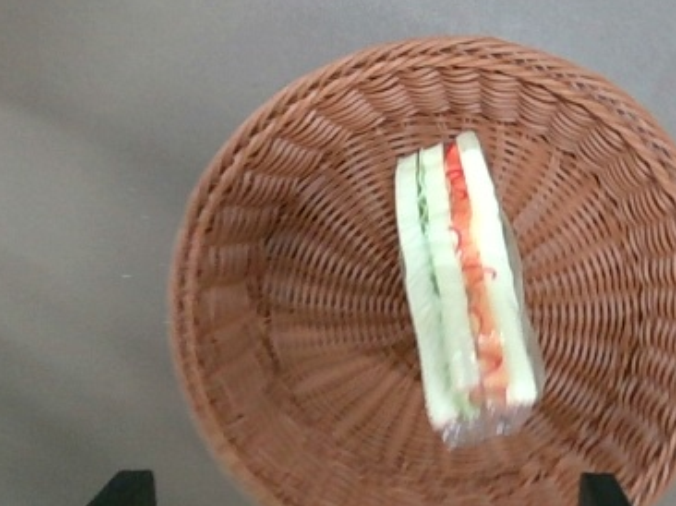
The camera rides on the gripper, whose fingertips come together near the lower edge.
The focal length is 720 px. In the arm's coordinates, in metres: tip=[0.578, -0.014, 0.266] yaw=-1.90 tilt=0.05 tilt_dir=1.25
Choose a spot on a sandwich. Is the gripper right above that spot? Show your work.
Sandwich: pixel (464, 289)
Spot straight below the gripper: (414, 308)
Offset right in the image ≈ 0.022 m
Offset up in the image ≈ 0.010 m
Image right, in the arm's axes = (cos(yaw), sin(yaw)) = (cos(-1.90), sin(-1.90)) = (-0.323, -0.946)
Image up, in the arm's axes = (-sin(yaw), cos(yaw)) = (0.946, -0.323)
Move = offset right * image right + offset up * image up = 0.022 * (-0.323, -0.946) + 0.010 * (0.946, -0.323) = (0.002, -0.024) m
Target = tip + move = (0.578, -0.014) + (0.002, -0.024) = (0.580, -0.038) m
Distance to move = sqrt(0.002^2 + (-0.024)^2) = 0.024 m
Lined up (within 0.02 m)? 0.024 >= 0.02, so no
